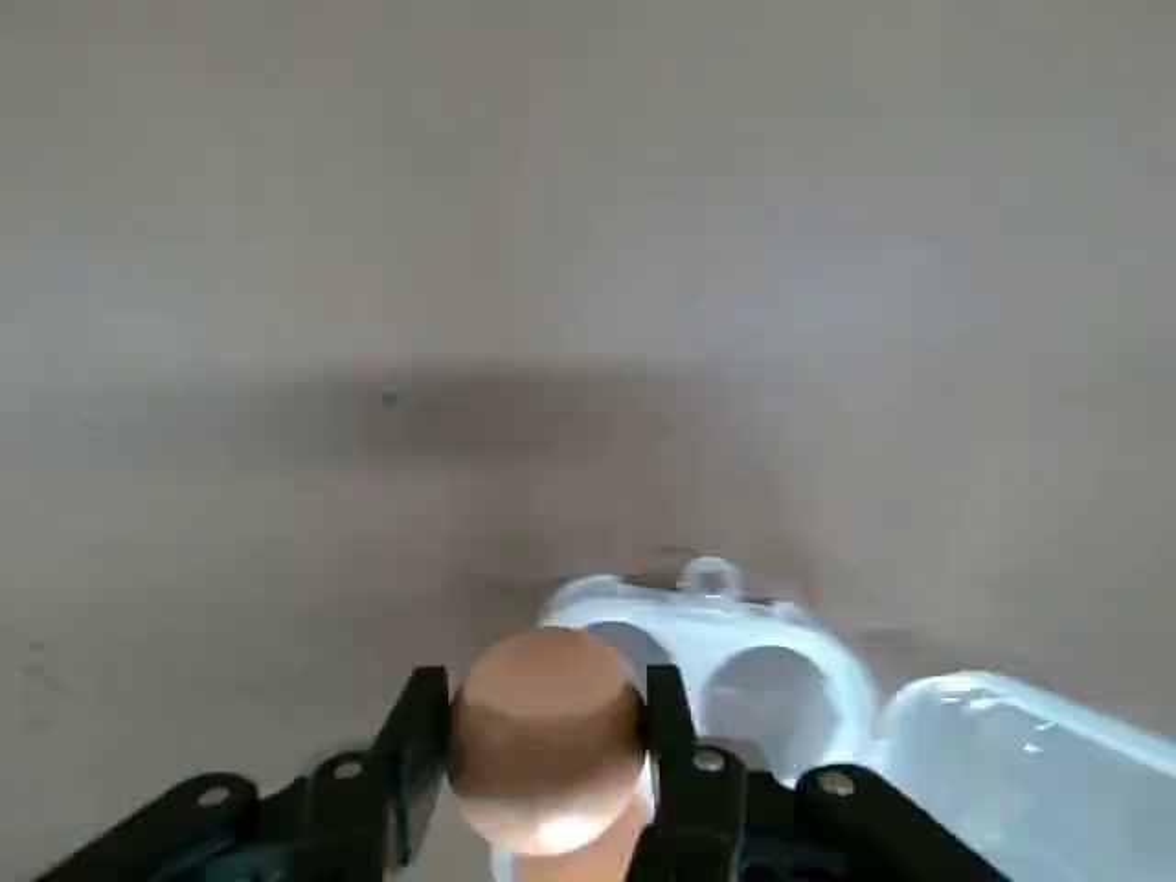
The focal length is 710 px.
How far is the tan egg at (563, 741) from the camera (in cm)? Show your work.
Actual size ≈ 3.8 cm
Edges: (451, 741), (638, 741)
Apparent size = 638 − 451 = 187 px
Distance from the camera = focal length × actual size / apparent size = 710 × 3.8 / 187 = 14.4 cm
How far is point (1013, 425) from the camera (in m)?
0.220
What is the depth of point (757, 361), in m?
0.223
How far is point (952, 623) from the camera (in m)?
0.227
